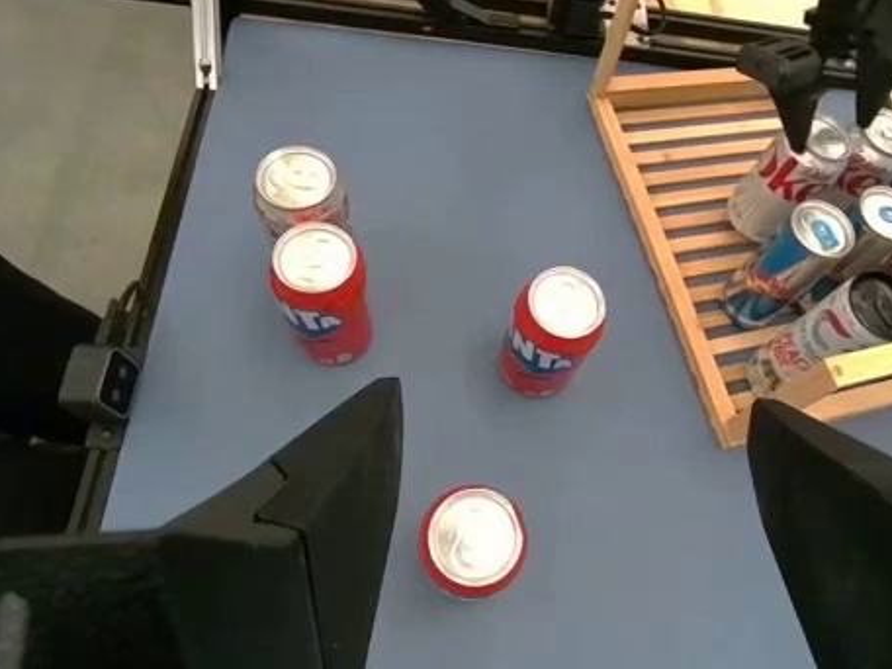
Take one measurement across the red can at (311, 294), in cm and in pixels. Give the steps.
True span ≈ 5.7 cm
Edge pixels: (276, 298), (364, 289)
Span in pixels = √((364 − 276)² + (298 − 289)²) = 88 px
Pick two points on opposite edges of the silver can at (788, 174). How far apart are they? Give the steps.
True span ≈ 12.6 cm
Edge pixels: (735, 228), (837, 126)
Span in pixels = √((837 − 735)² + (228 − 126)²) = 144 px
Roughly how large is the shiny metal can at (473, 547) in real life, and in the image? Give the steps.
True span ≈ 6.1 cm
Edge pixels: (473, 486), (473, 597)
Span in pixels = 597 − 486 = 111 px
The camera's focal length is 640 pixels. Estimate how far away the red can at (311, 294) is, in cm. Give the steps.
Distance = focal length × true span ÷ span in pixels = 640 × 5.7 ÷ 88 = 41.5 cm
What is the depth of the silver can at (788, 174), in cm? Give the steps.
Distance = focal length × true span ÷ span in pixels = 640 × 12.6 ÷ 144 = 56.0 cm
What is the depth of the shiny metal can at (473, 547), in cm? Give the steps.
Distance = focal length × true span ÷ span in pixels = 640 × 6.1 ÷ 111 = 35.2 cm
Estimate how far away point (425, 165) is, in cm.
61.2
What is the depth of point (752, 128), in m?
0.704
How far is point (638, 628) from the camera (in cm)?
47.0
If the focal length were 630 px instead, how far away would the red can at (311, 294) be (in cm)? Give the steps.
Distance = focal length × true span ÷ span in pixels = 630 × 5.7 ÷ 88 = 40.8 cm
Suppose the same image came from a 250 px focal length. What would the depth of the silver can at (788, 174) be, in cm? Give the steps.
Distance = focal length × true span ÷ span in pixels = 250 × 12.6 ÷ 144 = 21.9 cm
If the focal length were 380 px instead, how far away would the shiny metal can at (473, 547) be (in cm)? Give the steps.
Distance = focal length × true span ÷ span in pixels = 380 × 6.1 ÷ 111 = 20.9 cm
